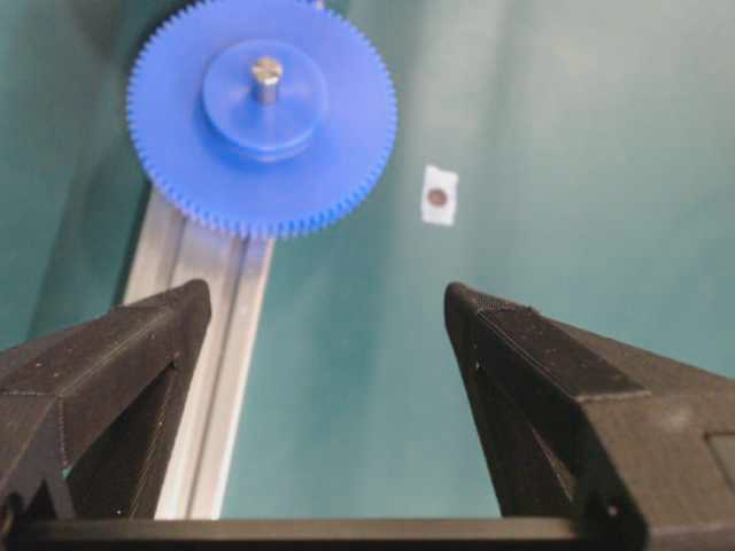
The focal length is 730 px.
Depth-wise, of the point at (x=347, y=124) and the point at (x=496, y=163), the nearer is the point at (x=347, y=124).
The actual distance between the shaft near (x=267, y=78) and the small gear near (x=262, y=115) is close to twenty millimetres.
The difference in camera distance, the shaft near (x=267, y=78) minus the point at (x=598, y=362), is one hundred ninety-five millimetres.
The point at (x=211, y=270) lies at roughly three hundred forty-nine millimetres from the camera.
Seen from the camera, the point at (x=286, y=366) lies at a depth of three hundred forty-seven millimetres.
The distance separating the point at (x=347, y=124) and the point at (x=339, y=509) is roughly one hundred seventy-five millimetres.
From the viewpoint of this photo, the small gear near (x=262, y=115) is three hundred twenty millimetres away.
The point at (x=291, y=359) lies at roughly three hundred forty-nine millimetres from the camera.
